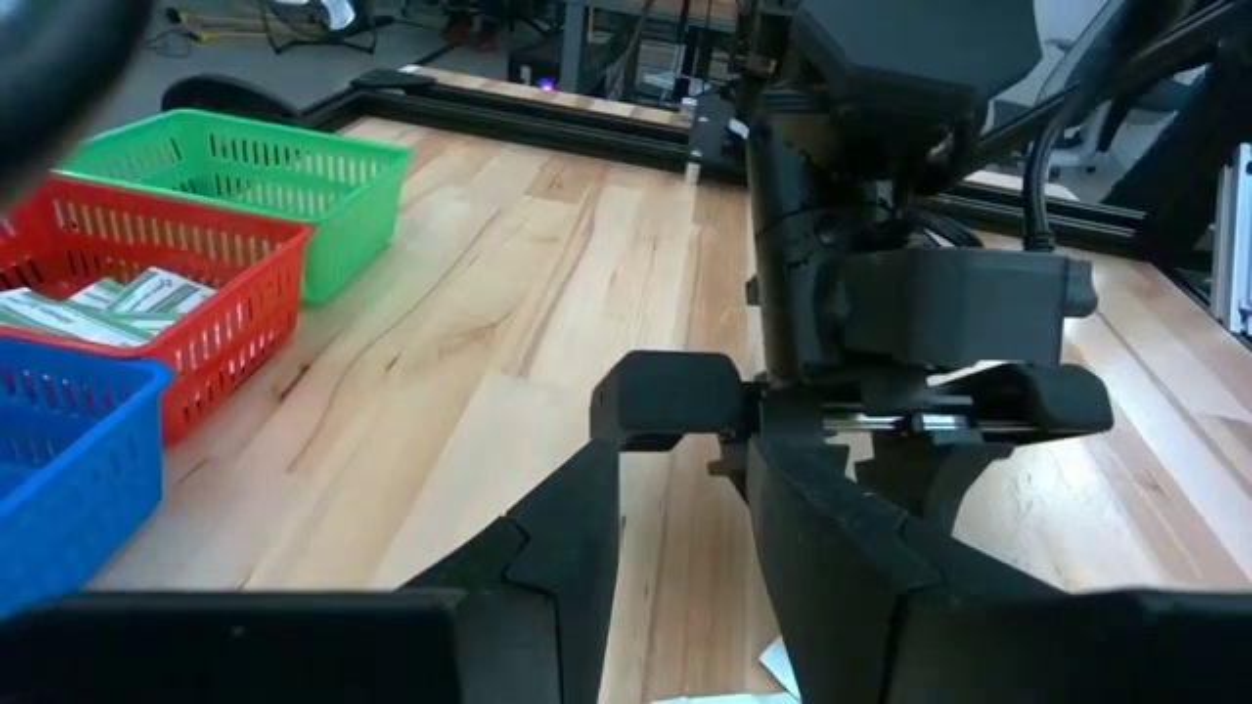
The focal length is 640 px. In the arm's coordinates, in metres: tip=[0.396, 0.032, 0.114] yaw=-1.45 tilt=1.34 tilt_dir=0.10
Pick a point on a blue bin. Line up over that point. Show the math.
Blue bin: at (81, 399)
Where the gripper would land: below the image
Gap right in the image ≈ -0.193 m
Gap up in the image ≈ 0.090 m
Image right, in the arm's axes = (cos(yaw), sin(yaw)) = (cos(-1.45), sin(-1.45)) = (0.121, -0.993)
Image up, in the arm's axes = (-sin(yaw), cos(yaw)) = (0.993, 0.121)
Move = gap right · image right + gap up · image up = -0.193 · (0.121, -0.993) + 0.090 · (0.993, 0.121) = (0.066, 0.203) m
New position = tip + move = (0.396, 0.032) + (0.066, 0.203) = (0.462, 0.235) m
Length of the move = √(0.066² + 0.203²) = 0.213 m
Lined up before moving (within 0.02 m)? 0.213 ≥ 0.02, so no
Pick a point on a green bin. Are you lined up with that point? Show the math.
Green bin: at (319, 178)
Where the gripper would land: below the image
Gap right in the image ≈ -0.201 m
Gap up in the image ≈ 0.311 m
Image right, in the arm's axes = (cos(yaw), sin(yaw)) = (cos(-1.45), sin(-1.45)) = (0.121, -0.993)
Image up, in the arm's axes = (-sin(yaw), cos(yaw)) = (0.993, 0.121)
Move = gap right · image right + gap up · image up = -0.201 · (0.121, -0.993) + 0.311 · (0.993, 0.121) = (0.285, 0.237) m
New position = tip + move = (0.396, 0.032) + (0.285, 0.237) = (0.681, 0.269) m
Length of the move = √(0.285² + 0.237²) = 0.371 m
Lined up (within 0.02 m)? 0.371 ≥ 0.02, so no
